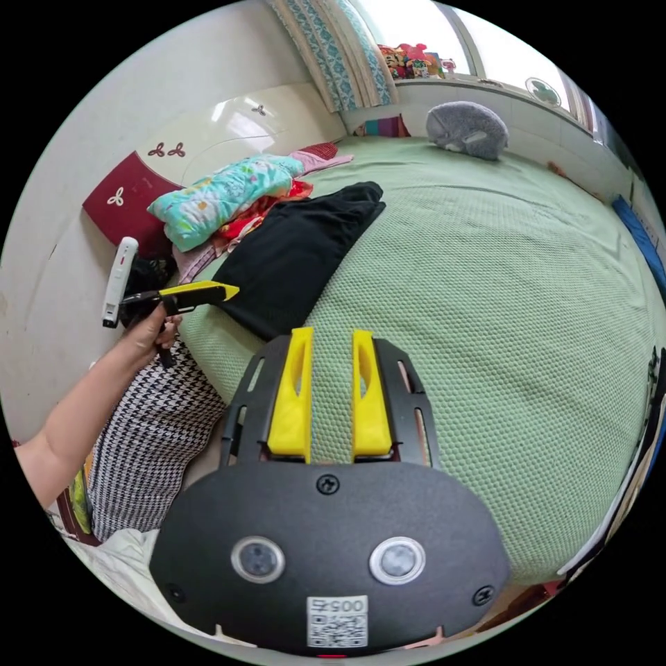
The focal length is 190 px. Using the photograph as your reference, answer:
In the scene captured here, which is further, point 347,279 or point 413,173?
point 413,173

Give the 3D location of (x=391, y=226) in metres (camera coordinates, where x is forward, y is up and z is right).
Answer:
(0.365, 0.233, 0.119)

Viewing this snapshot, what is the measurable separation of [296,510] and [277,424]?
3.2 cm

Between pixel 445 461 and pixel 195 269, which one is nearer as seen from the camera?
pixel 445 461

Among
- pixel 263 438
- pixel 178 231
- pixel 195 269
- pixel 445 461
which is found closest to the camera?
pixel 263 438

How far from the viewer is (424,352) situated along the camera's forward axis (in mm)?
236

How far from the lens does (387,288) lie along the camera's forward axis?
0.296 metres

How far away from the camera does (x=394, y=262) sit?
32.1cm

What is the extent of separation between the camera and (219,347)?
0.366 metres

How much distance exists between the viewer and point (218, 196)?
45.4cm

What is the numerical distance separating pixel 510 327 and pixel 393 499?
11.44 inches

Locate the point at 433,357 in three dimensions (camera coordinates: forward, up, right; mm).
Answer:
(230, -26, 126)

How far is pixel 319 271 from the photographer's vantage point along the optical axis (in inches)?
12.68

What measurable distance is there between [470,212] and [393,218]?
0.186 m

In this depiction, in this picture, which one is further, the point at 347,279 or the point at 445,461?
the point at 347,279

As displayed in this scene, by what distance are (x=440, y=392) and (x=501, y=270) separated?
0.800ft

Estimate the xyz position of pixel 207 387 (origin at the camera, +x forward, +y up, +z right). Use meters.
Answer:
(0.667, -0.202, -0.512)

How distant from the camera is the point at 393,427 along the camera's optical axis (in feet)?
0.212

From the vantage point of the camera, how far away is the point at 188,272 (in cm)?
52.6

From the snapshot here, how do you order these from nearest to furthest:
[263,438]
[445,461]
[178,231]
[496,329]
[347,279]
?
[263,438] < [445,461] < [496,329] < [347,279] < [178,231]

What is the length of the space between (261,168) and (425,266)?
0.675 meters

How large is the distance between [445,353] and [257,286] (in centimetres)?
33.5

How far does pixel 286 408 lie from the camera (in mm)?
71
